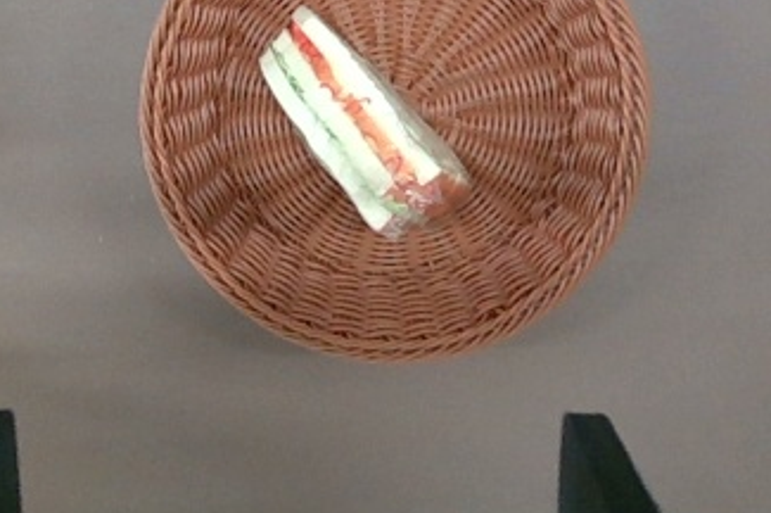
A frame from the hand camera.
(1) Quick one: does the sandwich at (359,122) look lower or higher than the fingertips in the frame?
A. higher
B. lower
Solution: A
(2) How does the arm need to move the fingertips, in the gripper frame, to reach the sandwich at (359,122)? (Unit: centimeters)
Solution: 1.1 cm to the right, then 0.3 cm up, then 32.7 cm forward
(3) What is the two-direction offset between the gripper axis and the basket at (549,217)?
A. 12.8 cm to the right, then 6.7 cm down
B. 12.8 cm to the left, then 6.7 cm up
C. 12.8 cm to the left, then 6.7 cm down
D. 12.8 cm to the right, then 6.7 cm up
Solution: A
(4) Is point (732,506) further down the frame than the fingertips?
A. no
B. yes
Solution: B
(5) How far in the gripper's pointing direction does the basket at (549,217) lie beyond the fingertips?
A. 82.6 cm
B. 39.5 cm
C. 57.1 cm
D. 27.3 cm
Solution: B
